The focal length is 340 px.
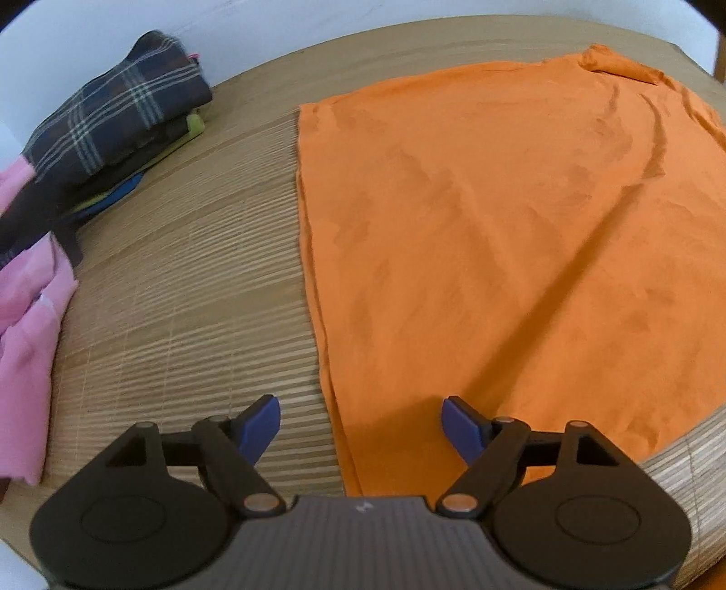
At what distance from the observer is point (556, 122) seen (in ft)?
0.806

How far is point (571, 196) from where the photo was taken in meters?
0.205

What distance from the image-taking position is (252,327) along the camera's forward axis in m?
0.223

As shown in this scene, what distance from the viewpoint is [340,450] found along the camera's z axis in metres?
0.168

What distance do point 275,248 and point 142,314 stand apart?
142mm

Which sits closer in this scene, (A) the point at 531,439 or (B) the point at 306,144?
(A) the point at 531,439

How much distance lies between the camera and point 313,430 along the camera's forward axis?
0.594ft

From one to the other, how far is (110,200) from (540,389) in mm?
576

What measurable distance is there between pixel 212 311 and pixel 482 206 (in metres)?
0.211

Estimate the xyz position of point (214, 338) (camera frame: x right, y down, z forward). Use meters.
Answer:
(-0.106, 0.013, 0.228)

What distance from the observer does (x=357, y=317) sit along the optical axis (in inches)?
7.92

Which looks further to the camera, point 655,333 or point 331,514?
point 655,333

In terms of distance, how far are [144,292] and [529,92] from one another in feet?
1.461

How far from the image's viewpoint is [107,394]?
23.3cm

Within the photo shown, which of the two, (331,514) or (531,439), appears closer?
(331,514)

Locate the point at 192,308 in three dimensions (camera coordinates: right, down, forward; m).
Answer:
(-0.135, -0.008, 0.247)

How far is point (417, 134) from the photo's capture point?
0.902 ft

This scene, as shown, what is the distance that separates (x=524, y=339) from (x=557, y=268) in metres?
0.056

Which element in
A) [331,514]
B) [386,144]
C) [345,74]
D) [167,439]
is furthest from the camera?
[345,74]

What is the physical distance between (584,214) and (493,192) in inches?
2.74

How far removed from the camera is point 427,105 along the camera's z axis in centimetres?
29.7

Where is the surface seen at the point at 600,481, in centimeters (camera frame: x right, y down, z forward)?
(5.1, 3.5, 5.4)

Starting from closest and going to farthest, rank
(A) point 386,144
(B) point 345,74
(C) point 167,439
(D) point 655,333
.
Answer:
1. (C) point 167,439
2. (D) point 655,333
3. (A) point 386,144
4. (B) point 345,74
